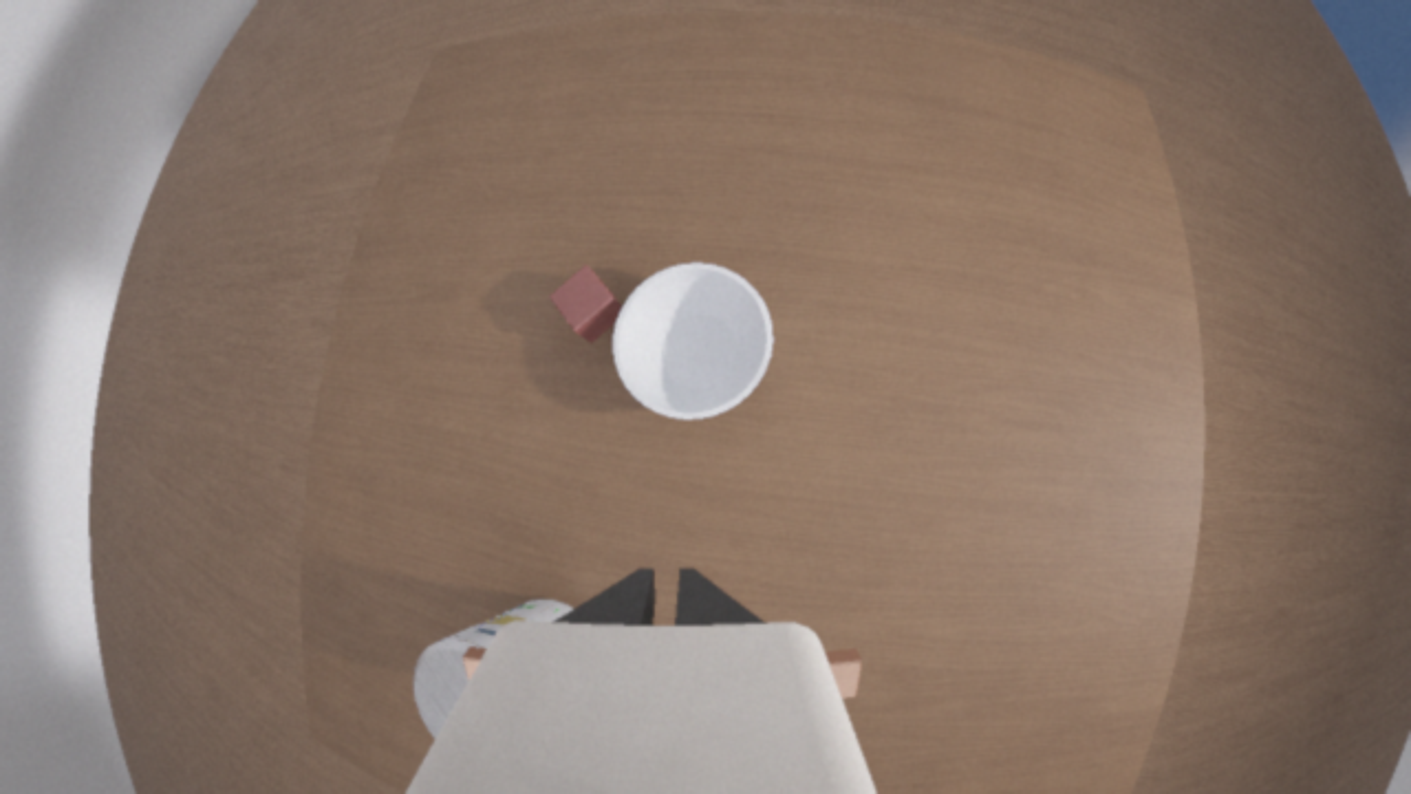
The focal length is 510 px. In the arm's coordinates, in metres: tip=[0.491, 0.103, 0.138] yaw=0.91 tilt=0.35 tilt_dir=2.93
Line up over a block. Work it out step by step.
Block: at (587, 305)
Going straight down, the gripper lands at: (719, 533)
Error right in the picture ≈ -0.075 m
Error up in the picture ≈ 0.138 m
Picture right, in the arm's axes = (cos(yaw), sin(yaw)) = (cos(0.91), sin(0.91)) = (0.614, 0.790)
Picture up, in the arm's axes = (-sin(yaw), cos(yaw)) = (-0.790, 0.614)
Move = error right × picture right + error up × picture up = -0.075 × (0.614, 0.790) + 0.138 × (-0.790, 0.614) = (-0.155, 0.025) m
New position = tip + move = (0.491, 0.103) + (-0.155, 0.025) = (0.336, 0.128) m
Distance to move = √((-0.155)² + 0.025²) = 0.157 m
Lined up to begin with (within 0.02 m)? 0.157 ≥ 0.02, so no
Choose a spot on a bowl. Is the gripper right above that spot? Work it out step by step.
Bowl: at (693, 340)
Going straight down, the gripper lands at: (719, 533)
Error right in the picture ≈ -0.013 m
Error up in the picture ≈ 0.120 m
Picture right, in the arm's axes = (cos(yaw), sin(yaw)) = (cos(0.91), sin(0.91)) = (0.614, 0.790)
Picture up, in the arm's axes = (-sin(yaw), cos(yaw)) = (-0.790, 0.614)
Move = error right × picture right + error up × picture up = -0.013 × (0.614, 0.790) + 0.120 × (-0.790, 0.614) = (-0.103, 0.063) m
New position = tip + move = (0.491, 0.103) + (-0.103, 0.063) = (0.388, 0.166) m
Distance to move = √((-0.103)² + 0.063²) = 0.121 m
Lined up (within 0.02 m)? 0.121 ≥ 0.02, so no
